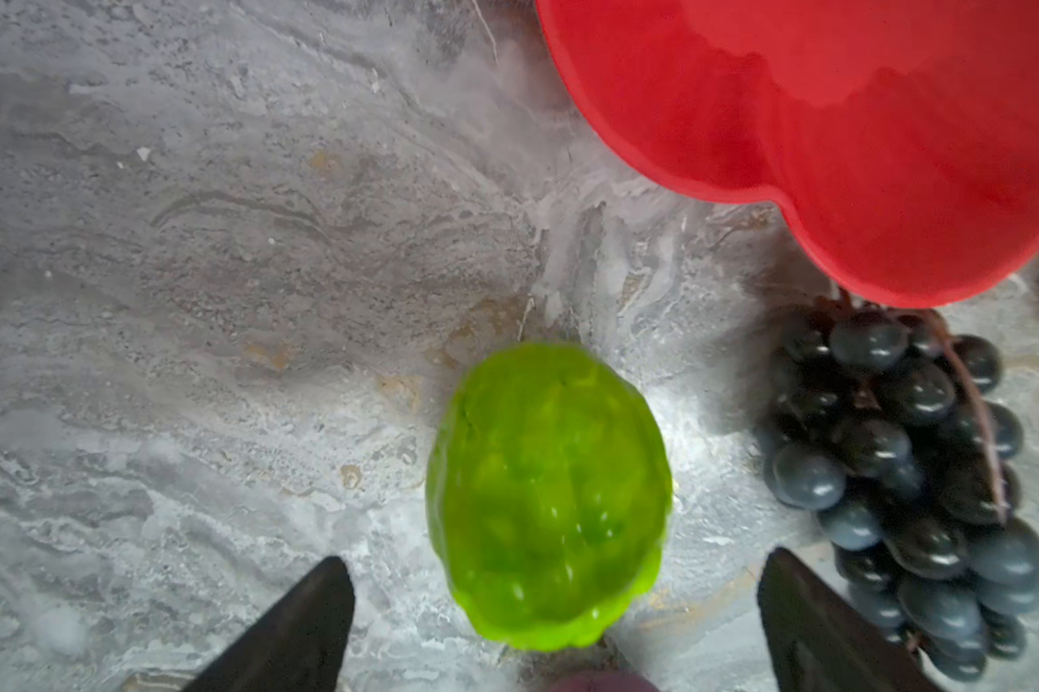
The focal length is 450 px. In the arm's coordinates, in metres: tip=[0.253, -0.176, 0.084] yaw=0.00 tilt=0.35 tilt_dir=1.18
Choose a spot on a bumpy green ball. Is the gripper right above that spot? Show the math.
Bumpy green ball: pixel (547, 487)
Spot straight below the gripper: (549, 569)
Gap right in the image ≈ 0.000 m
Gap up in the image ≈ 0.015 m
Image right, in the arm's axes = (cos(yaw), sin(yaw)) = (cos(0.00), sin(0.00)) = (1.000, 0.000)
Image up, in the arm's axes = (-sin(yaw), cos(yaw)) = (0.000, 1.000)
Move = gap right × image right + gap up × image up = 0.000 × (1.000, 0.000) + 0.015 × (0.000, 1.000) = (0.000, 0.015) m
Target = tip + move = (0.253, -0.176) + (0.000, 0.015) = (0.253, -0.161) m
Distance to move = √(0.000² + 0.015²) = 0.015 m
Lined up (within 0.02 m)? 0.015 < 0.02, so yes
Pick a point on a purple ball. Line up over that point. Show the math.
Purple ball: pixel (600, 683)
Spot straight below the gripper: (549, 569)
Gap right in the image ≈ 0.027 m
Gap up in the image ≈ -0.087 m
Image right, in the arm's axes = (cos(yaw), sin(yaw)) = (cos(0.00), sin(0.00)) = (1.000, 0.000)
Image up, in the arm's axes = (-sin(yaw), cos(yaw)) = (0.000, 1.000)
Move = gap right × image right + gap up × image up = 0.027 × (1.000, 0.000) + (-0.087) × (0.000, 1.000) = (0.027, -0.087) m
Target = tip + move = (0.253, -0.176) + (0.027, -0.087) = (0.280, -0.263) m
Distance to move = √(0.027² + (-0.087)²) = 0.091 m
Lined up before the move (within 0.02 m)? 0.091 ≥ 0.02, so no
